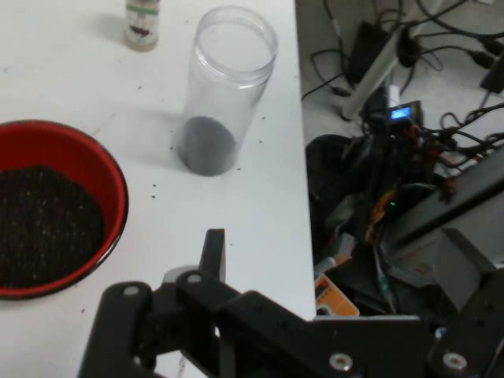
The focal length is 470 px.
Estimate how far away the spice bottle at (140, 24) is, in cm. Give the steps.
Real size ≈ 3.3 cm
Edge pixels: (126, 24), (158, 25)
Apparent size = √((158 - 126)² + (25 - 24)²) = 32 px
Distance from the camera = focal length × real size / apparent size = 470 × 3.3 / 32 = 48.5 cm
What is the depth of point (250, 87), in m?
0.359
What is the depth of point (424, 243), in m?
0.734
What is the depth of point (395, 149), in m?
0.865
